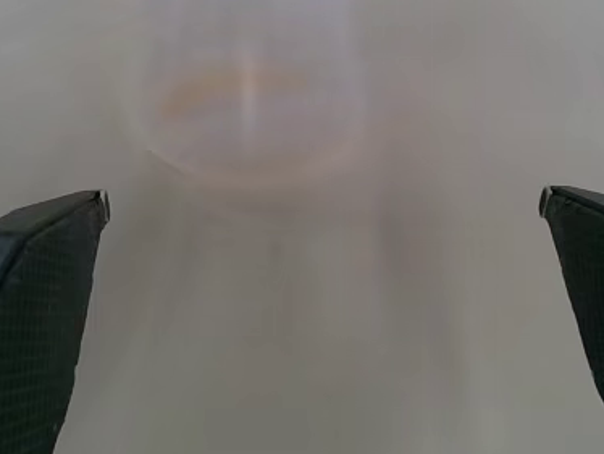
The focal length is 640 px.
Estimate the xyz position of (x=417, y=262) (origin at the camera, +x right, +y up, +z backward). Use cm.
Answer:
(3.7, -1.1, -20.8)

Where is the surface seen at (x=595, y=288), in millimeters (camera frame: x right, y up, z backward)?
(40, -8, -89)

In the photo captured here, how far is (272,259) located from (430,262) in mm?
51

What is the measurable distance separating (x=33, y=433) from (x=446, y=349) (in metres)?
0.130

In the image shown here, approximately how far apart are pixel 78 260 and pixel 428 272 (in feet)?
0.444

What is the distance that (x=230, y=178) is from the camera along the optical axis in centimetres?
23.4

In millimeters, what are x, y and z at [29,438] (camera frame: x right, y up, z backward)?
(-30, -23, -72)

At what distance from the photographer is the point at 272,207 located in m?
0.225

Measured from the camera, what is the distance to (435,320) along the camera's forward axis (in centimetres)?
19.0

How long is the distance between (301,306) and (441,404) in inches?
1.93

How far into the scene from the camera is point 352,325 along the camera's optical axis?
0.189 meters

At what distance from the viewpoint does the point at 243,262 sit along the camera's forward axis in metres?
0.205

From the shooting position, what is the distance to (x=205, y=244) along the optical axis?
0.210 meters

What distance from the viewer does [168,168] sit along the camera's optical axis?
23.7cm

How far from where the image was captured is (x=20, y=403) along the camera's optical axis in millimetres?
69

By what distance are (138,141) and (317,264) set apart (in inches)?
3.60

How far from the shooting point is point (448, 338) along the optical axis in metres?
0.185
